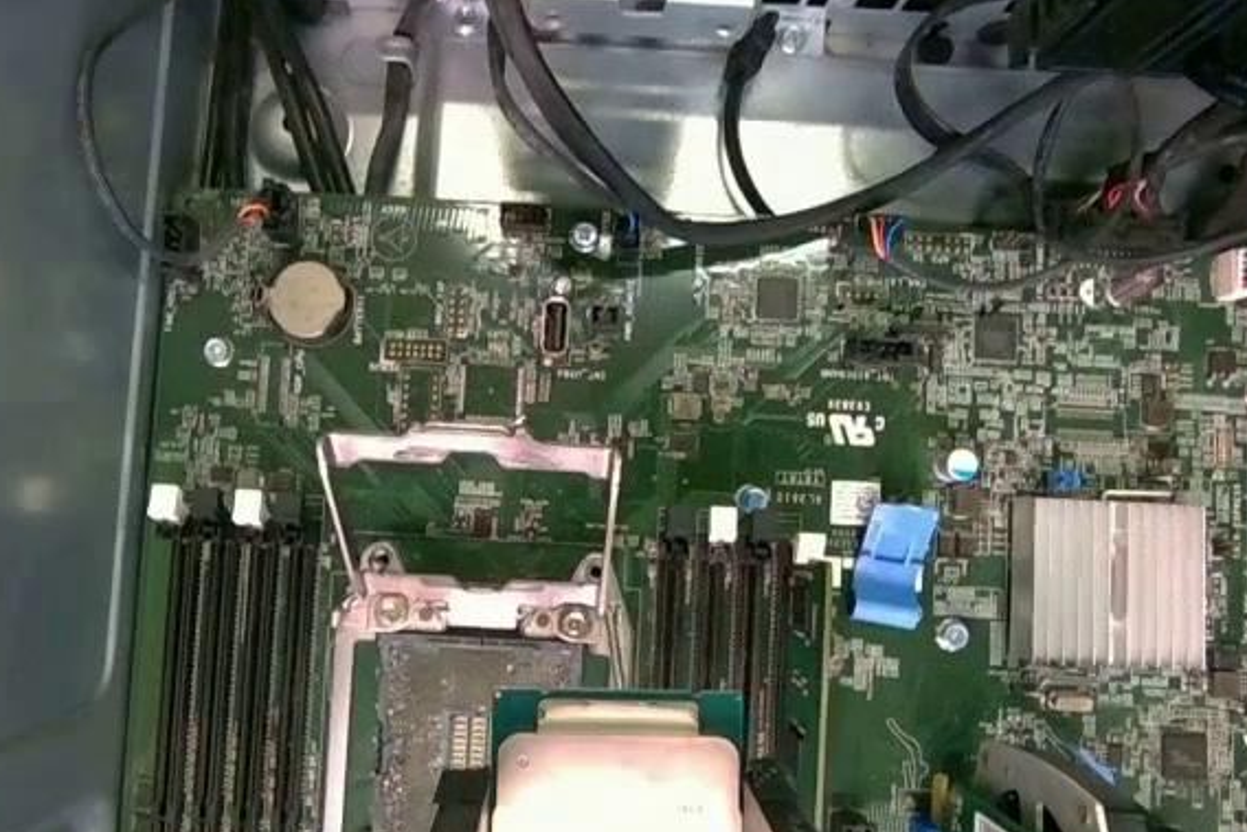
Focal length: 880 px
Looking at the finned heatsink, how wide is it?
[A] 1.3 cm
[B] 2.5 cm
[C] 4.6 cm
C
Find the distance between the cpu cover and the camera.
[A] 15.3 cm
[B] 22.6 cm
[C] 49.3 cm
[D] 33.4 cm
B
